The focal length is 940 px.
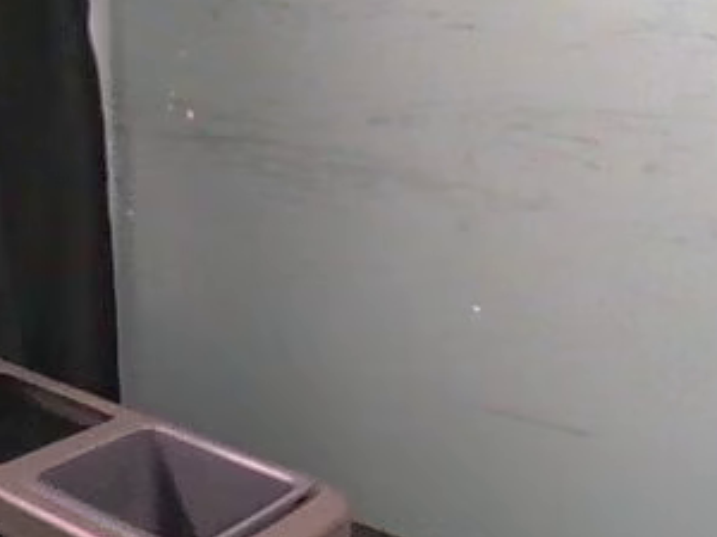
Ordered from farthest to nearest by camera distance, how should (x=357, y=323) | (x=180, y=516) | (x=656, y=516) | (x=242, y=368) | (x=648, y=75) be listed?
1. (x=242, y=368)
2. (x=357, y=323)
3. (x=656, y=516)
4. (x=648, y=75)
5. (x=180, y=516)

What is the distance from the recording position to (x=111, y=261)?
992 millimetres

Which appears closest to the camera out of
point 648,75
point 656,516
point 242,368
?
point 648,75

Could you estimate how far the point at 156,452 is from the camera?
0.286 metres

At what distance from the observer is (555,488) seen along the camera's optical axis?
809 mm

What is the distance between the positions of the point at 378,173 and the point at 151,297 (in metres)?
0.321

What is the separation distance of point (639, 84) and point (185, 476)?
530 mm

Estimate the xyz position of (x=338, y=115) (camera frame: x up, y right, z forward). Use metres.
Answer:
(0.136, -0.019, 0.837)

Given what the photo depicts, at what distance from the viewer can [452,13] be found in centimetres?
76.0

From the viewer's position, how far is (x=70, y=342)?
0.994 meters

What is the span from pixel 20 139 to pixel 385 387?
1.447 ft

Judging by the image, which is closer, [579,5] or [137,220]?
[579,5]

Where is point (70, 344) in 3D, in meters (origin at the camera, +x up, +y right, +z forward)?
(-0.081, -0.307, 0.994)

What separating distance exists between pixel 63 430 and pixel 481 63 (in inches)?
21.25

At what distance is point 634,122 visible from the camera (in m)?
0.706

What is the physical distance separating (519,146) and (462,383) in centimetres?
21.5

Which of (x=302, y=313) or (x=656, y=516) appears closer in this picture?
(x=656, y=516)

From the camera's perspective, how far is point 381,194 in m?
0.833

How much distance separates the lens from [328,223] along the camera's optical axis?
86.9 cm

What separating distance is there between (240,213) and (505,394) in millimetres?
310

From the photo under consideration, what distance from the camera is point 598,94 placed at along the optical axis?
0.715 m

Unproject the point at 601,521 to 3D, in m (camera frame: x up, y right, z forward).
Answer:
(-0.211, 0.202, 0.794)

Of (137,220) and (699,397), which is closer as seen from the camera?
(699,397)
